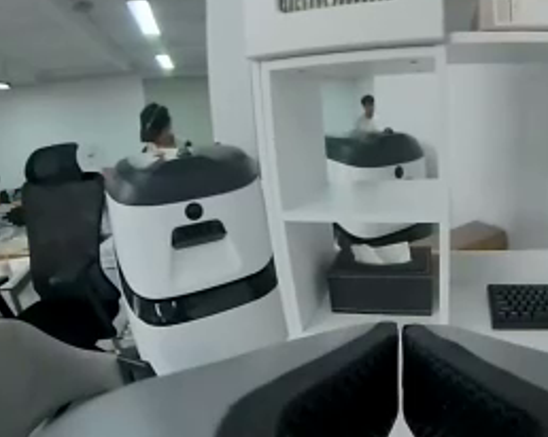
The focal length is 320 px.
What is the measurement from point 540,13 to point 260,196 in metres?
0.94

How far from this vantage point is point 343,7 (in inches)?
14.66

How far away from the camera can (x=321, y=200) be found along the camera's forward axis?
1.920 ft

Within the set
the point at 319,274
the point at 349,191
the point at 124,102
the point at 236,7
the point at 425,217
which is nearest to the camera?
the point at 425,217

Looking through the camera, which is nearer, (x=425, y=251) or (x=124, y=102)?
(x=425, y=251)

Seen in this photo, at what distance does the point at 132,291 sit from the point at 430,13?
1.12 metres

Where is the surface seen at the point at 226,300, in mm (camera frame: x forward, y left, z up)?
(1119, 163, -269)

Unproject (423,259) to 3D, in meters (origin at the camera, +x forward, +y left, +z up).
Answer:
(0.597, -0.291, -0.091)

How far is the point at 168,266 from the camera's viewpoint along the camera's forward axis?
1042 millimetres

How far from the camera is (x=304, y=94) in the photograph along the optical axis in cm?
57.8

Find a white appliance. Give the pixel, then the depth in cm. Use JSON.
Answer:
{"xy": [196, 257], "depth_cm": 106.6}

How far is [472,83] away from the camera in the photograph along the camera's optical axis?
1.03 m

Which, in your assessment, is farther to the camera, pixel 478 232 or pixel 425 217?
pixel 478 232

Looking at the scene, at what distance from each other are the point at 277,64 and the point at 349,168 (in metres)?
0.80

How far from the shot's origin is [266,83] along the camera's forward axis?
48.3 centimetres

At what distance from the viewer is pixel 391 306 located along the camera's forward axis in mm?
593

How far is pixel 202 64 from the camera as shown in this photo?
4460 millimetres

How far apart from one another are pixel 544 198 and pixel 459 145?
46.5 centimetres
